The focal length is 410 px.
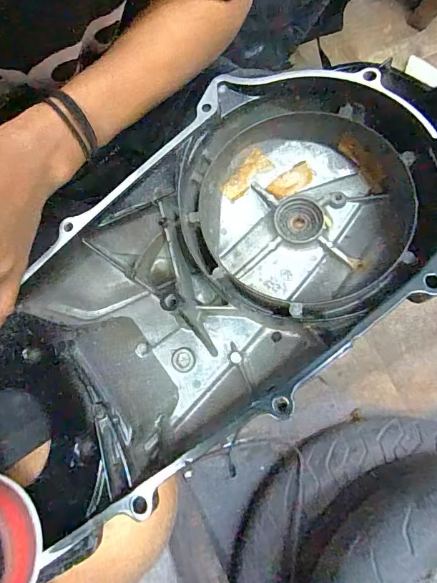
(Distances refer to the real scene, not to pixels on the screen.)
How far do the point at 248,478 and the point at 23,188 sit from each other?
25.30 inches

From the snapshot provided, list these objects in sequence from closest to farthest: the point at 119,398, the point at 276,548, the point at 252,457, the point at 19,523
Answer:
1. the point at 19,523
2. the point at 119,398
3. the point at 276,548
4. the point at 252,457

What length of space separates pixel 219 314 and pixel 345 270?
4.05 inches

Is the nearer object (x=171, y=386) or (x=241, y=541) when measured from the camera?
(x=171, y=386)

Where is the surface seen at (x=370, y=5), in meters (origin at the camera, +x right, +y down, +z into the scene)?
(0.314, -0.592, 0.792)

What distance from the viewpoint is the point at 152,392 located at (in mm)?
297

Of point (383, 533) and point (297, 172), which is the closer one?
point (297, 172)

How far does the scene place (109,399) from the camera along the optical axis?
0.907 ft

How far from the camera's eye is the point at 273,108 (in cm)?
30.7

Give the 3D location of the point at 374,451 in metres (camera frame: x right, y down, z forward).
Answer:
(0.220, 0.221, 0.668)

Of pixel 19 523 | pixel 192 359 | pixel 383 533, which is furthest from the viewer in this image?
pixel 383 533

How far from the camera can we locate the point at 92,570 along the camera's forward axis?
28.1 centimetres

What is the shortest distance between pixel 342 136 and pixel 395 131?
0.148 feet

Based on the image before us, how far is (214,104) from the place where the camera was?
288mm

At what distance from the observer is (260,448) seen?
0.766m

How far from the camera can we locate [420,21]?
2.670ft

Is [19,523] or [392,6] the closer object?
[19,523]

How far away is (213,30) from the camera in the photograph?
0.308 meters

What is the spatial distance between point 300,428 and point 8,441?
564 mm

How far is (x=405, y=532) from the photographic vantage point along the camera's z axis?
18.48 inches

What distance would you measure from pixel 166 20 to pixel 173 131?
0.126 metres

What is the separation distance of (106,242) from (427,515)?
0.420m

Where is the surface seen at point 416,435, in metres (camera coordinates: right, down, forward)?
(0.289, 0.204, 0.689)
